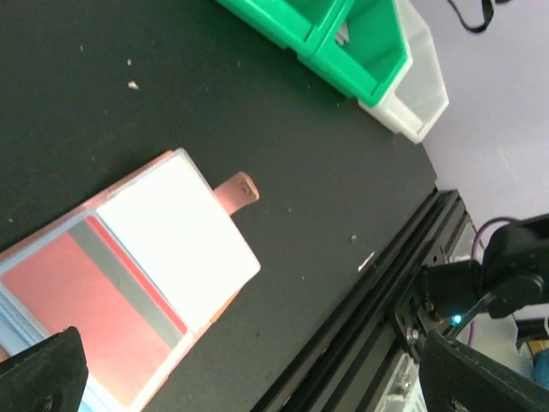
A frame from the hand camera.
<question>Would the red credit card near (81, 308) remain out ahead of the end effector after it moves 10 centimetres forward? (Y/N)</question>
<answer>N</answer>
<question>The gripper needs to line up with the red credit card near (81, 308); what side-to-side move does that take?</question>
<answer>8.4 centimetres to the left</answer>
